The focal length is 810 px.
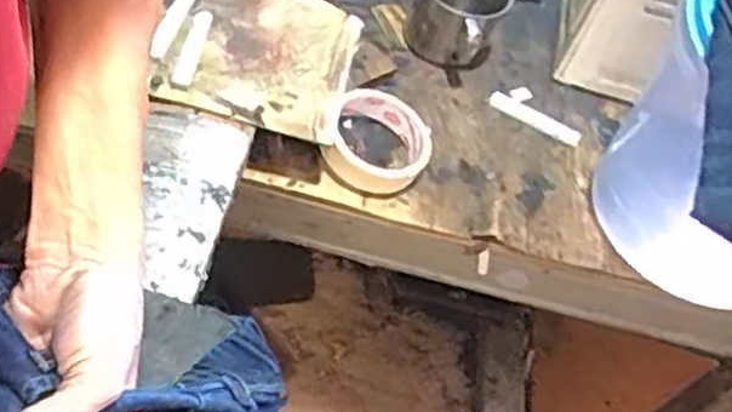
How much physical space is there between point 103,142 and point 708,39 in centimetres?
39.4

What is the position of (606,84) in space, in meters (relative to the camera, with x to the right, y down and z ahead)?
(0.222, -0.118, 0.822)

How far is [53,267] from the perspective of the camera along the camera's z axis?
408 millimetres

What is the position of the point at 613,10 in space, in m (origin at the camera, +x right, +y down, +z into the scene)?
(0.207, -0.170, 0.738)

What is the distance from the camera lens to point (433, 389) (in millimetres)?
1535

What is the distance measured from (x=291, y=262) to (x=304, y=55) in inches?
37.34

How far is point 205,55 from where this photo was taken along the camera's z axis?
2.136 ft

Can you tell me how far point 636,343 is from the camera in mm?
1441

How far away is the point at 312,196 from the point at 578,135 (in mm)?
262

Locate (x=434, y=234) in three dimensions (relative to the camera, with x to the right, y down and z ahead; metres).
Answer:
(0.051, 0.022, 0.682)

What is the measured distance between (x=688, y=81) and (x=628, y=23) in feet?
0.64

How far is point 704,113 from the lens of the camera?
1.786ft

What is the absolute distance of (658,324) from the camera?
2.531ft

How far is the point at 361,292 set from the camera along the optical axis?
1.60m

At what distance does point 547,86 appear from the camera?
2.704 feet

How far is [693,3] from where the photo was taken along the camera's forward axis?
596 mm

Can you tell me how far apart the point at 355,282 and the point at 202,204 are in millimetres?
1041
